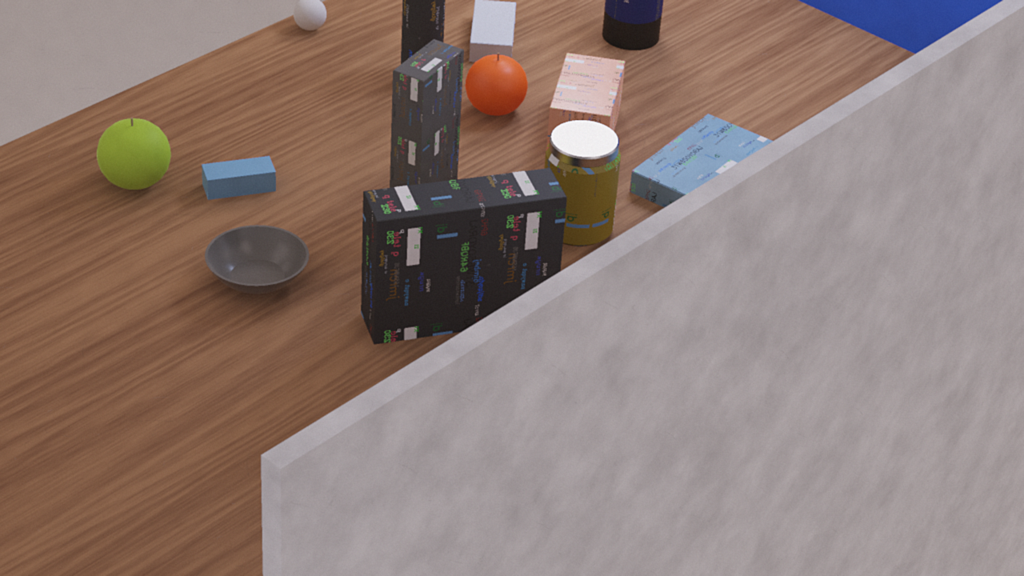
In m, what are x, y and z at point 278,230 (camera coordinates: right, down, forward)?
(-0.260, -0.064, 2.366)

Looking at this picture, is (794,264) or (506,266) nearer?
(794,264)

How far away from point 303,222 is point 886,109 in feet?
2.508

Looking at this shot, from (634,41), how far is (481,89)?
280 millimetres

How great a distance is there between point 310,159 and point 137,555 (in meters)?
0.692

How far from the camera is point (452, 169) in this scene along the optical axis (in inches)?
97.47

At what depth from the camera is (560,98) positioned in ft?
8.374

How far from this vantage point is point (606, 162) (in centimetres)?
236.7

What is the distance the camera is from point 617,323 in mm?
1743

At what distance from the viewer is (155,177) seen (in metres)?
2.443

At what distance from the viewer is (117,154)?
2418 millimetres

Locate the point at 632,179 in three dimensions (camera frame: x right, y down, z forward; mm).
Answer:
(142, -128, 2512)

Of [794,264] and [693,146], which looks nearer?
[794,264]

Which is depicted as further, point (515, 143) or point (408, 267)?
point (515, 143)

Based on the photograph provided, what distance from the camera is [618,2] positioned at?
275.7cm

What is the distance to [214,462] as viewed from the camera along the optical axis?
6.882 ft

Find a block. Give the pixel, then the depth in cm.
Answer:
(238, 178), 245.5 cm

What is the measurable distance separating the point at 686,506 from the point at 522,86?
0.772 m
